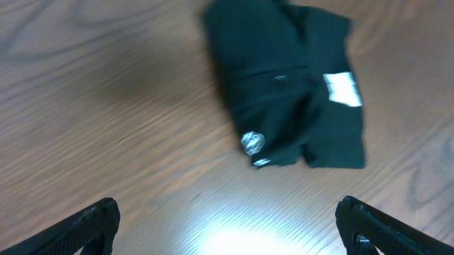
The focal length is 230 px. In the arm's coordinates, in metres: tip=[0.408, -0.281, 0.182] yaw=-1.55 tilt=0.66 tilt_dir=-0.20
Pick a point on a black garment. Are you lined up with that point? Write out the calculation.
Black garment: at (277, 42)
Spot straight below the gripper: (201, 183)
Offset right in the picture ~ 0.070 m
Offset up in the picture ~ 0.151 m
Picture right, in the arm's axes = (cos(yaw), sin(yaw)) = (cos(-1.55), sin(-1.55)) = (0.021, -1.000)
Picture up, in the arm's axes = (-sin(yaw), cos(yaw)) = (1.000, 0.021)
Move = offset right * picture right + offset up * picture up = 0.070 * (0.021, -1.000) + 0.151 * (1.000, 0.021) = (0.152, -0.067) m
New position = tip + move = (0.408, -0.281) + (0.152, -0.067) = (0.560, -0.348) m
Length of the move = sqrt(0.152**2 + (-0.067)**2) = 0.166 m
Lined up (within 0.02 m)? 0.166 >= 0.02, so no
